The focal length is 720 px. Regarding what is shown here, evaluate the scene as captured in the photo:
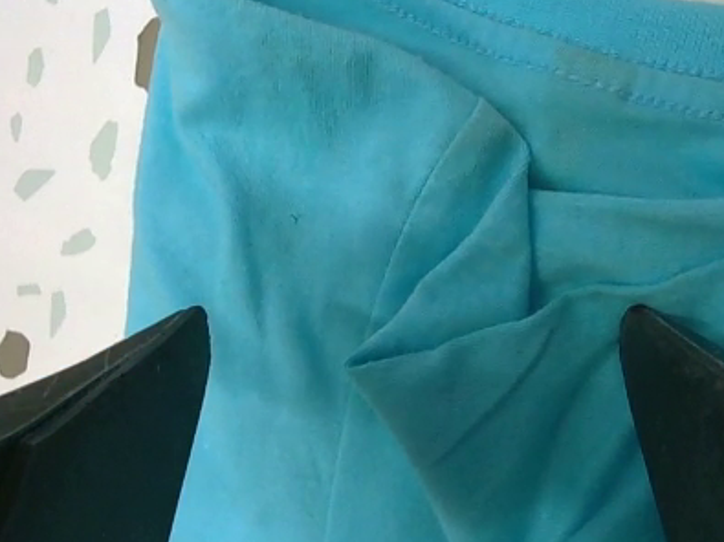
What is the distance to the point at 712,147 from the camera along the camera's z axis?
5.09 inches

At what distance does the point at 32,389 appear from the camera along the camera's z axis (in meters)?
0.104

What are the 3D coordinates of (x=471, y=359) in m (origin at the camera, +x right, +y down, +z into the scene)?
(0.022, 0.018, 0.144)

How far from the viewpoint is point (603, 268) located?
138 millimetres

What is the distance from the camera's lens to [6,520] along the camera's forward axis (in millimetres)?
81

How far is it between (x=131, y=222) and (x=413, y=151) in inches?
3.92

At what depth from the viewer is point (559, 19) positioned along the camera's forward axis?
0.141 m

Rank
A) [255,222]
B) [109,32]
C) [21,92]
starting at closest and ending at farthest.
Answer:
[255,222] < [109,32] < [21,92]

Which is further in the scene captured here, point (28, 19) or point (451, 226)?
point (28, 19)

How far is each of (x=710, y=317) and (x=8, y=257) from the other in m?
0.208

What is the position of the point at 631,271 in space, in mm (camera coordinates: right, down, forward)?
(52, 0, 137)

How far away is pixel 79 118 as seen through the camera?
0.216 m

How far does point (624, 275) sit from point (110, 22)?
156mm

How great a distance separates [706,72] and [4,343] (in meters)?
0.223

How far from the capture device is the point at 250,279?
0.168 metres

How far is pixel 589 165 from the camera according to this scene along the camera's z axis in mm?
140

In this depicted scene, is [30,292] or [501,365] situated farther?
[30,292]

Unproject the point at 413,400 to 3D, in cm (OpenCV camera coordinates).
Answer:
(1.1, 2.6, 14.8)

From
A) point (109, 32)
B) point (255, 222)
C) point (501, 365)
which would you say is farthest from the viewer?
point (109, 32)

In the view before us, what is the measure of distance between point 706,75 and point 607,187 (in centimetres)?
2.8

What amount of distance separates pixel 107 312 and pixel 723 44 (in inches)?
7.04

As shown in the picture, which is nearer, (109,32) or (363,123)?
(363,123)

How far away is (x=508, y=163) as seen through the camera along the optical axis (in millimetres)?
144
